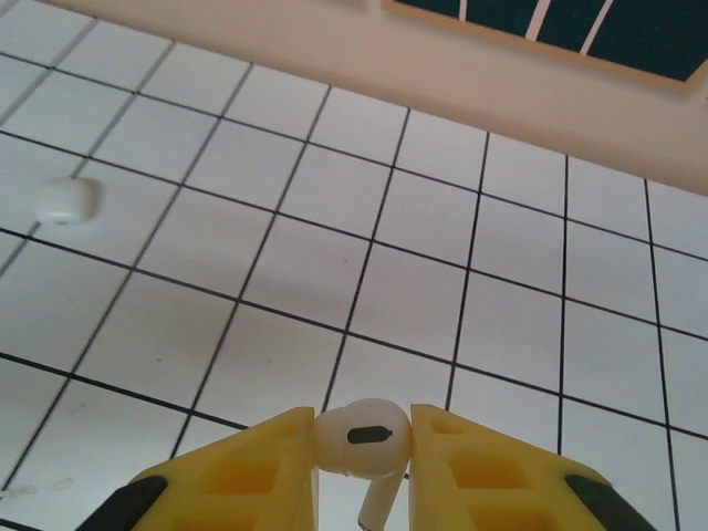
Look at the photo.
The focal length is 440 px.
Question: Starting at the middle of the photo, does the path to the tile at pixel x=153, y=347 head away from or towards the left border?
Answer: Towards

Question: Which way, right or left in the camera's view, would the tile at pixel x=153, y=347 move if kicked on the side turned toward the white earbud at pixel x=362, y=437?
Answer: Left

